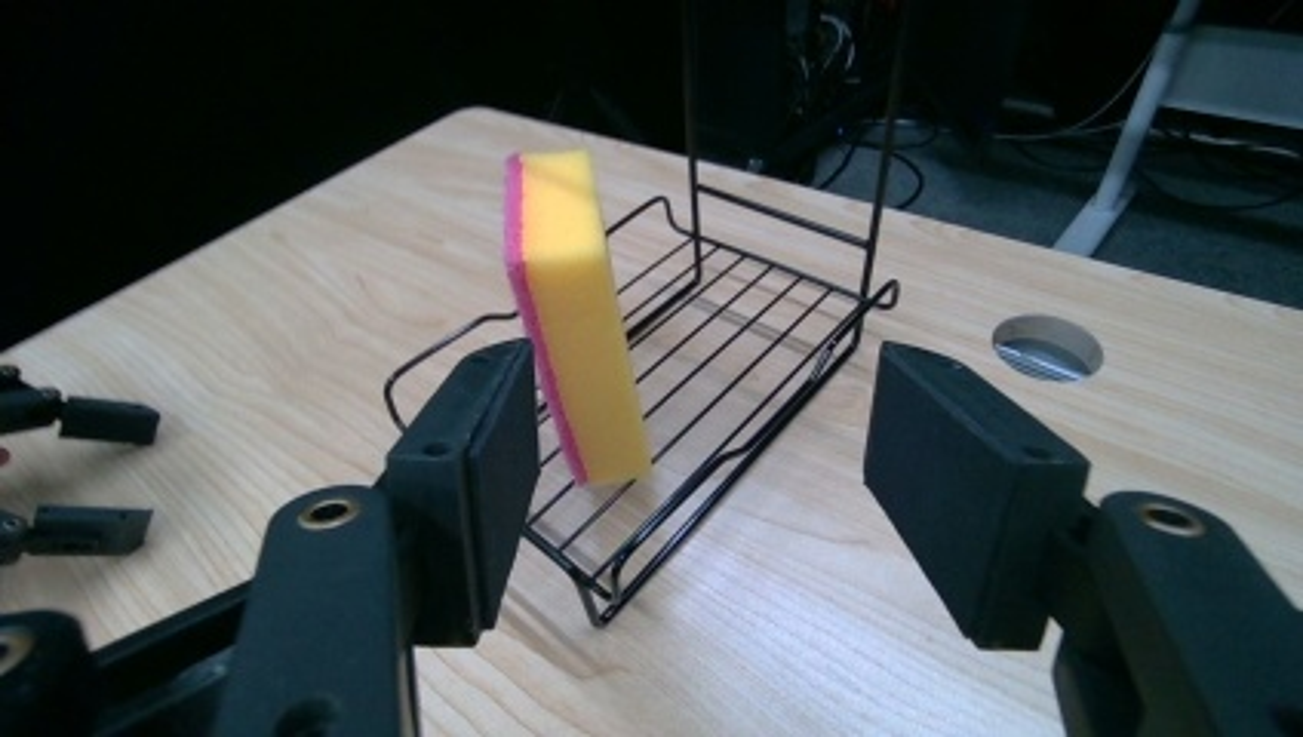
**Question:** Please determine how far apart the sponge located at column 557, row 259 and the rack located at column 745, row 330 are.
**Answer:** approx. 199 mm

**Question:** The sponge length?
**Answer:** approx. 121 mm

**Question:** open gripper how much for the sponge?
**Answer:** approx. 27 mm

